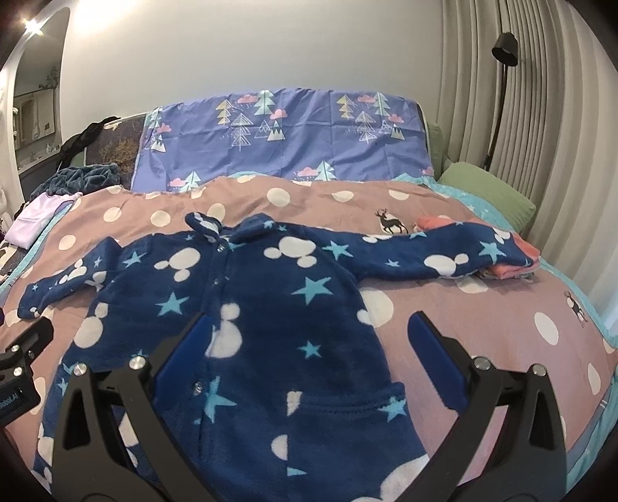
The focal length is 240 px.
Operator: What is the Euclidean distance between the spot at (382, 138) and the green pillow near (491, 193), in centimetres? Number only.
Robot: 57.2
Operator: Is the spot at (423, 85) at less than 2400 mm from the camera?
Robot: Yes.
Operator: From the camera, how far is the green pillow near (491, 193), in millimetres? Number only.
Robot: 766
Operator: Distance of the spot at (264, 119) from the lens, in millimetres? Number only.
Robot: 964
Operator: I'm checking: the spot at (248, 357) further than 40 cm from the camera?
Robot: No.
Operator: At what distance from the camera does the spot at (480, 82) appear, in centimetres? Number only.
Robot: 78.9
